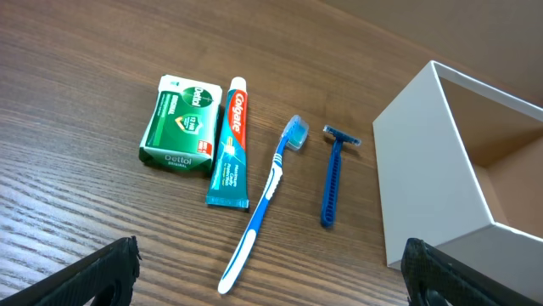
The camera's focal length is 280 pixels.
Can you tell how far the surface at (185,289) is from the camera? Give it in centimeters. Just the number.
18.2

Could you estimate how far the surface at (293,184) is from the camera? Give it in centimeters. Just the number.
26.1

Of the surface at (7,233) and the surface at (319,66), which one is farther from the camera?
surface at (319,66)

